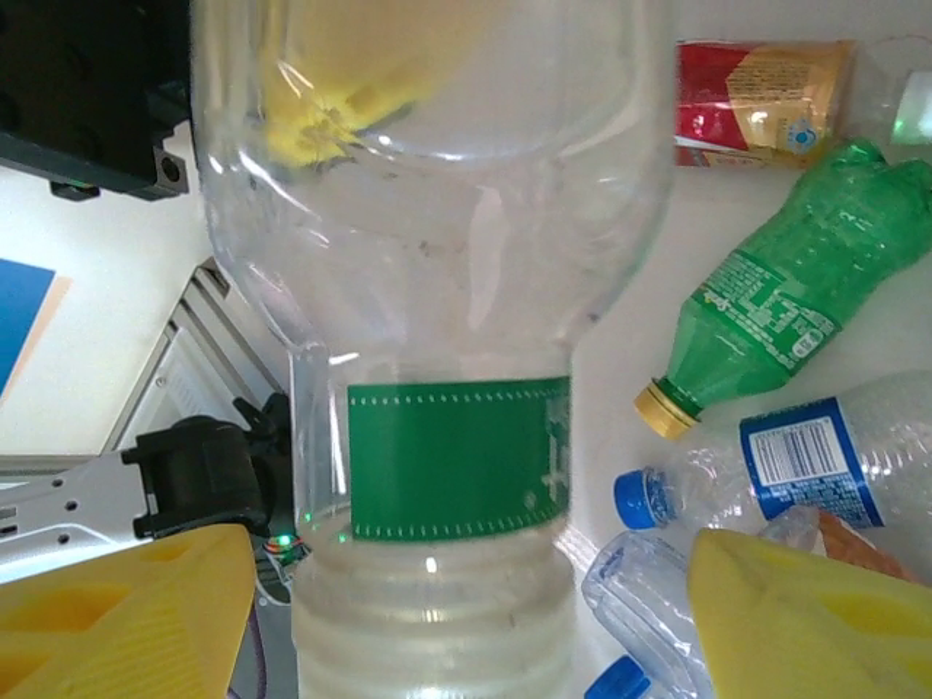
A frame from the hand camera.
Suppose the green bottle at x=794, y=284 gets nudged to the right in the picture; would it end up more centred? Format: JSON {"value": "no"}
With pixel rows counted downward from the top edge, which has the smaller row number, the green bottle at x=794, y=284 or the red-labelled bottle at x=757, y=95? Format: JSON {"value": "the red-labelled bottle"}
